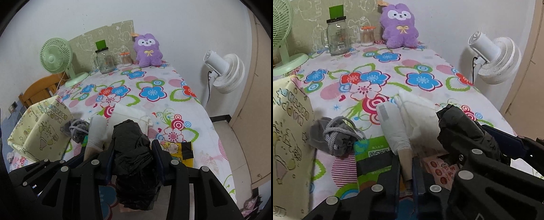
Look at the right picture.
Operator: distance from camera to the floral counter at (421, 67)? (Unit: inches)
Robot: 14.9
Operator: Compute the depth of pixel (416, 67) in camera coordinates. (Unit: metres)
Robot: 0.379
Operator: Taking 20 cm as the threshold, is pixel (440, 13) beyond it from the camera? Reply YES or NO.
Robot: YES.
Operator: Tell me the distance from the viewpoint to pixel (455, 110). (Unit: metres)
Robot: 0.128
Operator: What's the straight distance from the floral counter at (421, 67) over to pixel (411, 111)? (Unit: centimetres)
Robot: 24.3
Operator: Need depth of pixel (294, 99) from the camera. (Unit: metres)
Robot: 0.128
